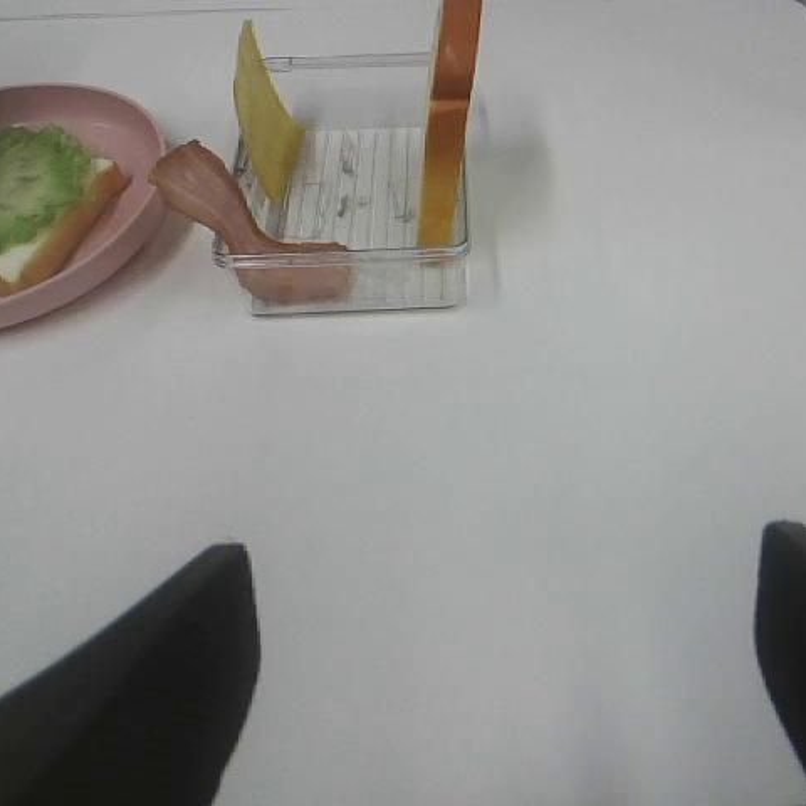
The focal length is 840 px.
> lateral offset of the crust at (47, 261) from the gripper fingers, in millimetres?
left: 240
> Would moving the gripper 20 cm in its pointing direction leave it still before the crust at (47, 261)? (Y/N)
Y.
